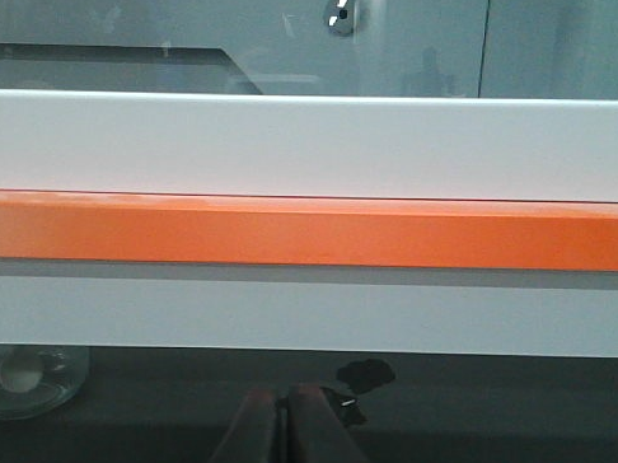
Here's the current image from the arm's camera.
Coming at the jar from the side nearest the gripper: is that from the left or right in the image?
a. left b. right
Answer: b
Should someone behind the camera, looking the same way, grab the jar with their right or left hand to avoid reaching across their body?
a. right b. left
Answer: b
